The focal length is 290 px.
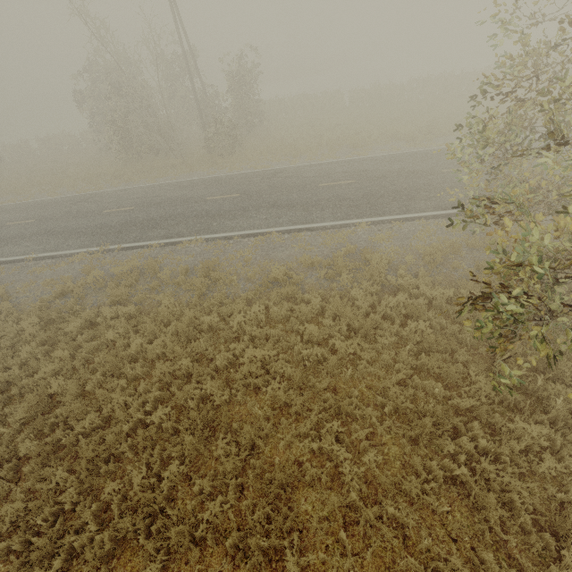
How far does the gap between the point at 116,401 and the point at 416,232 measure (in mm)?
10784

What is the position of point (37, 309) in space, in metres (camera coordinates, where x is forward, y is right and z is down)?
(9.91, -8.60, 0.82)

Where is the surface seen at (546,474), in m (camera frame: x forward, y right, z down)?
(5.06, 4.61, 3.33)

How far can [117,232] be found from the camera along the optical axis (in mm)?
13562

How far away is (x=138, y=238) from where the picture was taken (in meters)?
13.0

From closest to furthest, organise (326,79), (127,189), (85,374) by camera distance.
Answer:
1. (85,374)
2. (127,189)
3. (326,79)

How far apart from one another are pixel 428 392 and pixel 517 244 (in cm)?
373

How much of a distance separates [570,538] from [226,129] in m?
23.1

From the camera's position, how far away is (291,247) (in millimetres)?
11117

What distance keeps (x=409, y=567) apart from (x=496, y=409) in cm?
341

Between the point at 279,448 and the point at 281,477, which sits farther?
the point at 279,448

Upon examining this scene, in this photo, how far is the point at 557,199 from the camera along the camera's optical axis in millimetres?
7363

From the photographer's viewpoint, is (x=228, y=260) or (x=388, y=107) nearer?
(x=228, y=260)

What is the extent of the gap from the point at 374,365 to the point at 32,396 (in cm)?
838

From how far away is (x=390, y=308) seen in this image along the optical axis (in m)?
7.92

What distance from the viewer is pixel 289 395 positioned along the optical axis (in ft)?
21.0

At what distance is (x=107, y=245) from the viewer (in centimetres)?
1278

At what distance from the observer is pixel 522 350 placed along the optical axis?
6.61 metres

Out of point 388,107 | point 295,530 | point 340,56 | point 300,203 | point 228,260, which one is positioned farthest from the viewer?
point 340,56

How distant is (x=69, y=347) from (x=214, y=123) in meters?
16.8

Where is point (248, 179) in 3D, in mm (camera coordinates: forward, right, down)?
(16391, -2126, -6121)

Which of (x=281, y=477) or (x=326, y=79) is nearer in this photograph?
(x=281, y=477)
